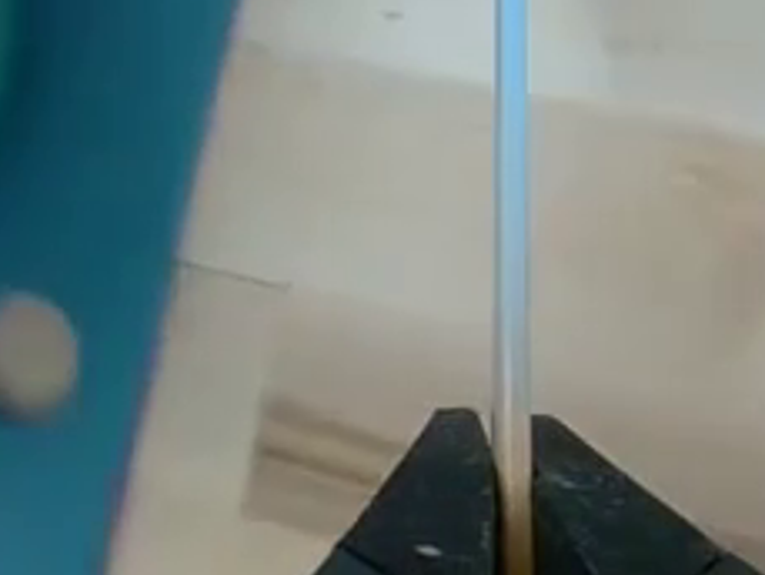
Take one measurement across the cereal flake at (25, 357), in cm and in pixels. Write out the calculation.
Actual size ≈ 2.5 cm
Edges: (25, 292), (25, 419)
Size in pixels = 419 - 292 = 127 px
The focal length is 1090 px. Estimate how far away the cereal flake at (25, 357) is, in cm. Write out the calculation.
Distance = focal length * actual size / size in pixels = 1090 * 2.5 / 127 = 21.5 cm
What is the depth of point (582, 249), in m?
0.192
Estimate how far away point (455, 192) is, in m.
0.197
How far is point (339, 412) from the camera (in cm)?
20.2
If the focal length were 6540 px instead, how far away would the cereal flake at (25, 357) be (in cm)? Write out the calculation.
Distance = focal length * actual size / size in pixels = 6540 * 2.5 / 127 = 128.7 cm
